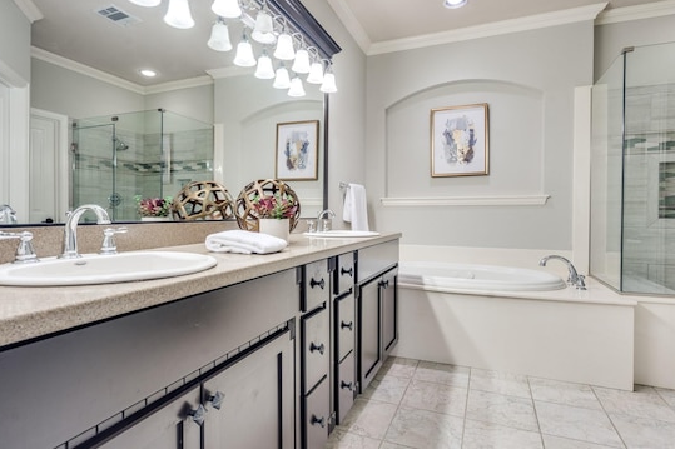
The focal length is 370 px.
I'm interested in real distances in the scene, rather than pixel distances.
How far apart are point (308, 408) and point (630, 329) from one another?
6.02ft

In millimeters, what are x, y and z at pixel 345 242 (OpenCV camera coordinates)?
(34, 79, 1695)

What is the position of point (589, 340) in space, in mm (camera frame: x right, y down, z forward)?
(1402, 648, 2075)

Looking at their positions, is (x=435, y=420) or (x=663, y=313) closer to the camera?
(x=435, y=420)

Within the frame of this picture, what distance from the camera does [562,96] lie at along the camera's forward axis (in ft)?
9.44

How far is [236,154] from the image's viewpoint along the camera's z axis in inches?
70.0

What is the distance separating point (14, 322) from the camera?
1.47 ft

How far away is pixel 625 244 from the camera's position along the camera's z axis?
2409 millimetres

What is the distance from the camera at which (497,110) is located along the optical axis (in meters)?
3.08

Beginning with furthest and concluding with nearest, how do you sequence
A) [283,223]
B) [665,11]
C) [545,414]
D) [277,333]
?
[665,11] → [545,414] → [283,223] → [277,333]

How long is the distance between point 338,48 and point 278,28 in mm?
746

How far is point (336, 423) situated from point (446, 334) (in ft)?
3.48

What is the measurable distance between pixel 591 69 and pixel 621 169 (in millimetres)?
893

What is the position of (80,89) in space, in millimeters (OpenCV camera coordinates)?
(-765, -403, 1089)

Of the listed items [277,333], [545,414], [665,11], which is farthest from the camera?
[665,11]

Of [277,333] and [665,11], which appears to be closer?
[277,333]

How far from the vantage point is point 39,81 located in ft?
3.23

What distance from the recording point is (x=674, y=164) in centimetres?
253

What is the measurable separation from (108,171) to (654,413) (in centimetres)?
257

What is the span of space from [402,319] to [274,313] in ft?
5.17

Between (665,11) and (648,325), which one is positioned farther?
(665,11)

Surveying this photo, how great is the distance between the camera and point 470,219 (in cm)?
317

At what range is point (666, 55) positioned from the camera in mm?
2521
